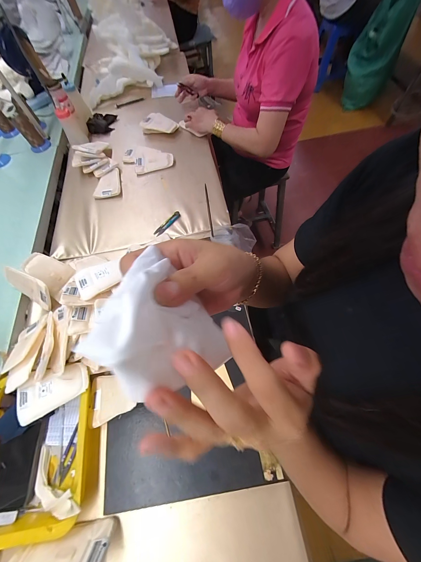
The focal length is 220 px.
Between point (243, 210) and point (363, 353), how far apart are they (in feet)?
4.845

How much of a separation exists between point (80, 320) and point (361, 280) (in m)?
0.450

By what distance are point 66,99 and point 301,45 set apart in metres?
0.742

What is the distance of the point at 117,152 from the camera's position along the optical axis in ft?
2.768

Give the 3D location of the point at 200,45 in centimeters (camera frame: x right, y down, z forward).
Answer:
(-8.4, -196.6, 187.4)

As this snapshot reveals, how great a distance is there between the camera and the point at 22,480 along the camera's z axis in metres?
0.577

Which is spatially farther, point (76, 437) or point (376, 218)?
point (76, 437)

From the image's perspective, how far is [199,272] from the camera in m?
0.158

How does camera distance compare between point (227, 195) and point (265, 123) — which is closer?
point (265, 123)

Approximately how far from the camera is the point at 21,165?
0.797 metres

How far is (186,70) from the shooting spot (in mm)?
1330

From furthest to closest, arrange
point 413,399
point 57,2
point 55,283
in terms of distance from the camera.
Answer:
point 57,2, point 55,283, point 413,399

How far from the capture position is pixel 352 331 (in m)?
0.230

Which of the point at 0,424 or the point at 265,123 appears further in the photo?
the point at 265,123

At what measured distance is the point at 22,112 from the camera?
744 mm

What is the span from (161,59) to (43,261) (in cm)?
116.6

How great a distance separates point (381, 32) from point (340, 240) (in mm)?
2503

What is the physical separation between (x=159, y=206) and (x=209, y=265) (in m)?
0.583

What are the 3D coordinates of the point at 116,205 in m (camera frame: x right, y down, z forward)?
(-0.295, -0.236, 0.704)

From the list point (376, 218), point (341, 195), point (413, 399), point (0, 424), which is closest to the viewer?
point (413, 399)

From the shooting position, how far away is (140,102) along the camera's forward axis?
3.173 ft

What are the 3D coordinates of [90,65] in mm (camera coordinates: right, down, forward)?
(-590, -1055, 1100)

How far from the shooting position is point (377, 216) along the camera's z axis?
205 mm
